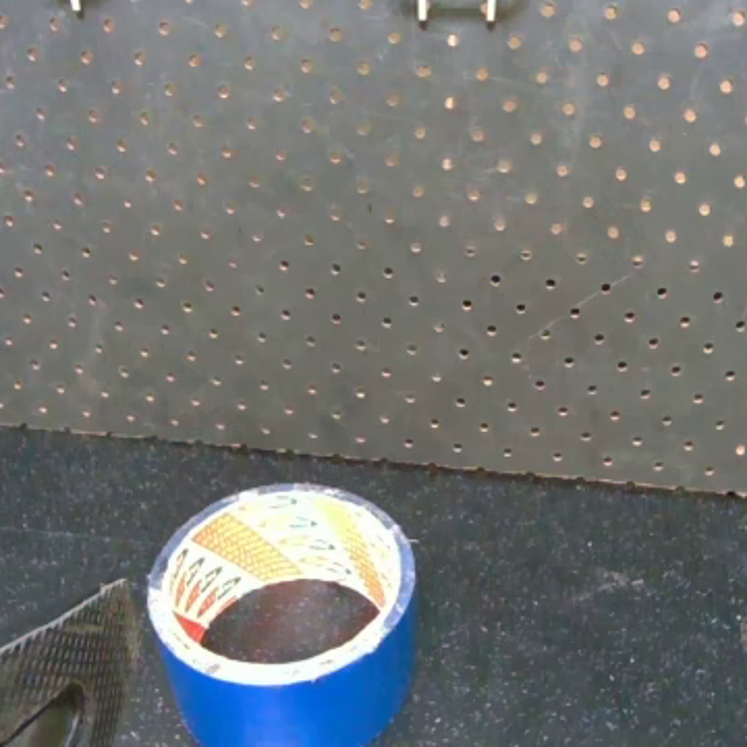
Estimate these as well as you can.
If the arm jogs its gripper a bit to the left in the camera image, does that move it away from or toward the tape roll?
1: toward
2: away from
Answer:
1
To push the pegboard near x=642, y=241 off the nearer of the photo's left and right edges, which side of it do I poke, left or right?
1: right
2: left
Answer:
2
